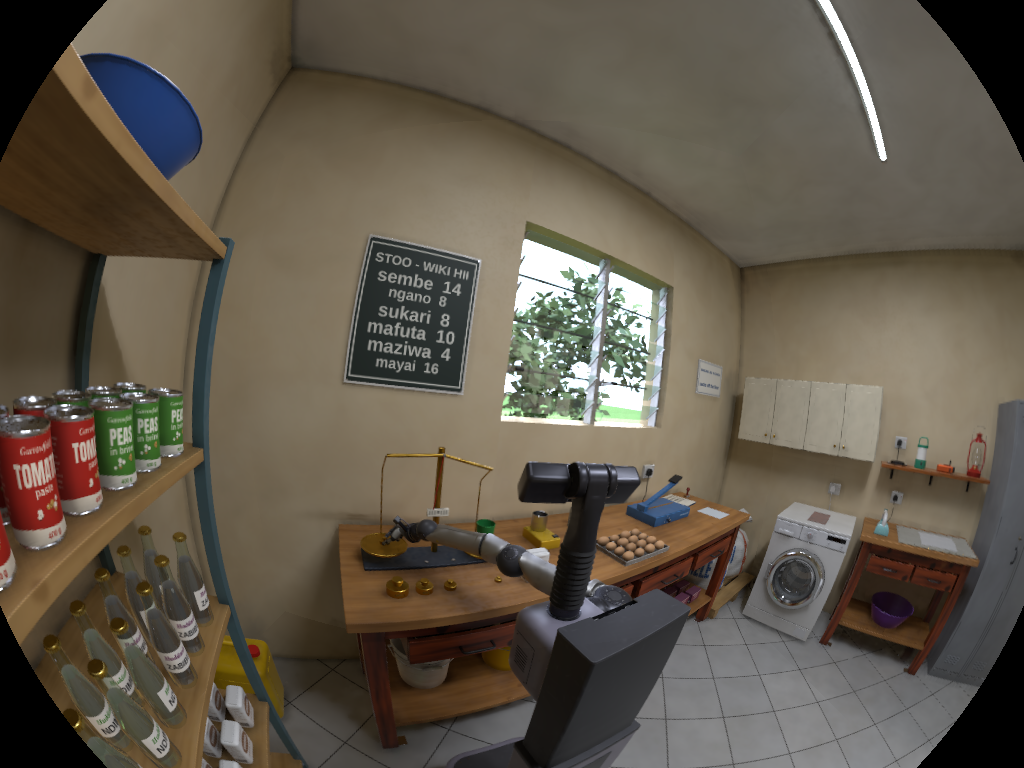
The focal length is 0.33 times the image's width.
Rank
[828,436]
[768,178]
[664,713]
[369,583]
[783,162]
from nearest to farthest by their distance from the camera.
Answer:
[369,583] → [664,713] → [783,162] → [768,178] → [828,436]

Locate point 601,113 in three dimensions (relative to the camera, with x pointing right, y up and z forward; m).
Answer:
(0.451, 1.362, 1.267)

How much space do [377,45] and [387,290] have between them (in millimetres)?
1188

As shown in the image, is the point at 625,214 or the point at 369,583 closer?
the point at 369,583

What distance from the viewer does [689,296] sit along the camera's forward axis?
218.3cm

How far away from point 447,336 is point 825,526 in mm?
2583

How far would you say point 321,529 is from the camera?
115.7cm

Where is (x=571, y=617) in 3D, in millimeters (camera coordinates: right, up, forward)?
(111, -435, 515)

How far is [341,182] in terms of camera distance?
1.099 m

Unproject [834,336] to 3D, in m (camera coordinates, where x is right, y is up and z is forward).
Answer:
(2.605, 0.384, 1.807)

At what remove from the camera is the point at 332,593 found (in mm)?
1170

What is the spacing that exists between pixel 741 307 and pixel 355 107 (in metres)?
3.364

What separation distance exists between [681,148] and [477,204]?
1195mm

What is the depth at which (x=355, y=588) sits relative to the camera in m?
0.802

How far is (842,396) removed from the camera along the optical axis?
5.079ft

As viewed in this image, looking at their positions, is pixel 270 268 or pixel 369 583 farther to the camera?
pixel 270 268

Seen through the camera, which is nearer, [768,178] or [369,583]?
[369,583]

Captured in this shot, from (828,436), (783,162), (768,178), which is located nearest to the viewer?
(783,162)

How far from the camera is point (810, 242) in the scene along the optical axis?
1.752 metres

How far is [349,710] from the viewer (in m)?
0.855

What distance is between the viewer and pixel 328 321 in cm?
114.4

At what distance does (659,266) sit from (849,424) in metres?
1.799

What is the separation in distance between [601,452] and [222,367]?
6.203ft
